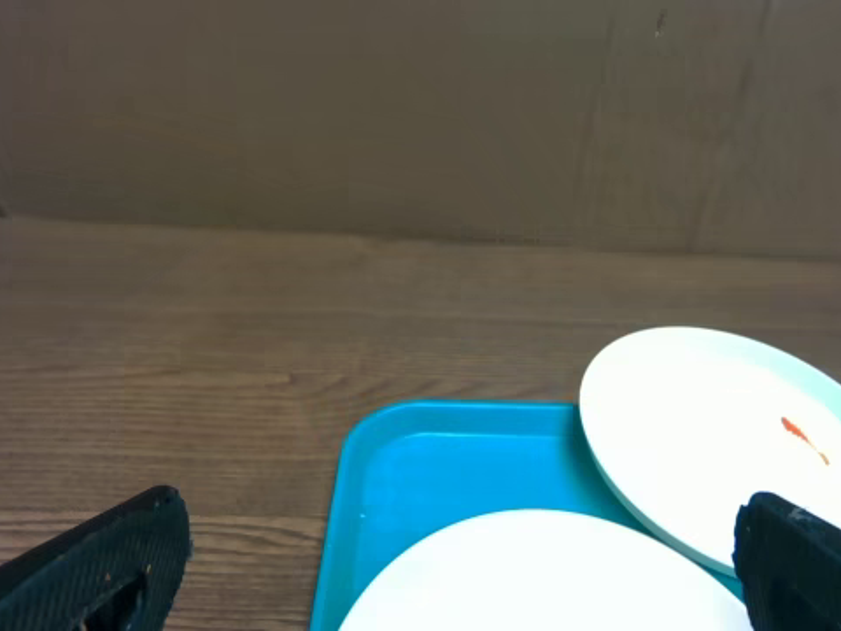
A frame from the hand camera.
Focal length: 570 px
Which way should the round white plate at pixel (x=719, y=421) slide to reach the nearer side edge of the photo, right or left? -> Right
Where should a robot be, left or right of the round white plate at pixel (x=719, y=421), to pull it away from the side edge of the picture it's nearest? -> Left
